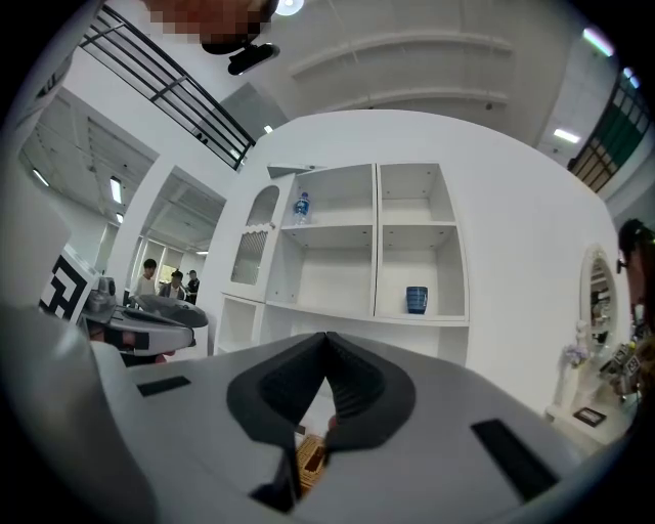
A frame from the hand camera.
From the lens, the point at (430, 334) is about 55.9 cm away.
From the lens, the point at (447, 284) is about 49.0 cm away.
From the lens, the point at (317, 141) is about 126.7 cm away.
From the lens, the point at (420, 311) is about 47.4 cm away.
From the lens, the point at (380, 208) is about 53.3 cm away.
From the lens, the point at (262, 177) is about 146.2 cm away.
